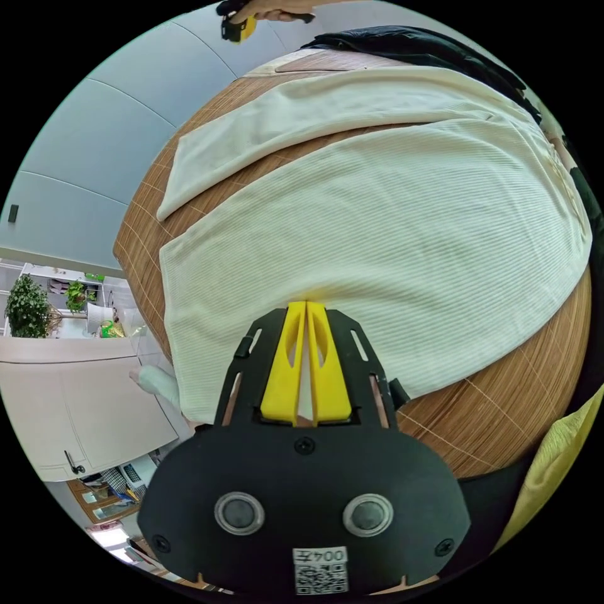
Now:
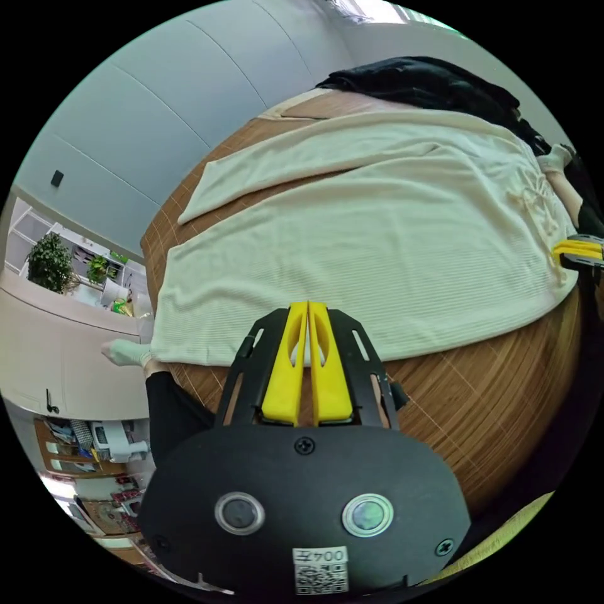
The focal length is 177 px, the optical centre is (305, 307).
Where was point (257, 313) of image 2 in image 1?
[402, 327]
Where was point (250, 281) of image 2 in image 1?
[373, 276]
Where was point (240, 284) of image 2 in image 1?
[353, 282]
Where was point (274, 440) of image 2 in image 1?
on the gripper
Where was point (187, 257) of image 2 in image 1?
[204, 249]
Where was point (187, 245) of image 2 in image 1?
[196, 230]
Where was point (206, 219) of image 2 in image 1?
[218, 187]
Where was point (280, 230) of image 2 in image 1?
[395, 192]
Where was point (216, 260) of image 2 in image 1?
[276, 246]
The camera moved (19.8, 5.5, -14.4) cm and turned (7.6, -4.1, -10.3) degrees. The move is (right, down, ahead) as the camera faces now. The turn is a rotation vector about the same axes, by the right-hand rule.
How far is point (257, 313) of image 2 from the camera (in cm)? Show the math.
Same point in image 1: (402, 327)
Lens distortion: too large to triangulate
Depth ≈ 31.0 cm
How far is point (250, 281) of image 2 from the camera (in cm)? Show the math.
Same point in image 1: (373, 276)
Lens distortion: small
Without the rotation = (373, 276) rotated by (-7.6, 4.1, 10.3) degrees = (390, 313)
Parallax in x = 390 − 250 = 140 px
Pixels from centre = 390 − 305 = 85 px
Depth = (focal length × move right − pixels from centre × move ahead) / parallax = (177 × 19.8 − 85 × (-14.4)) / 140 = (3504.6 − (-1224)) / 140 = 4728.6 / 140 = 33.8 cm
